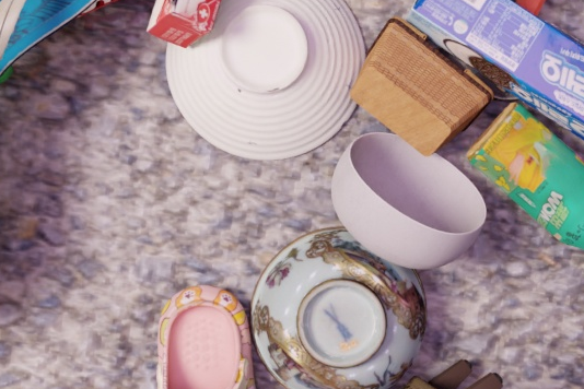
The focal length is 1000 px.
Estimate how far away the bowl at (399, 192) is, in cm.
84.9
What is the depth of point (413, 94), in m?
0.835
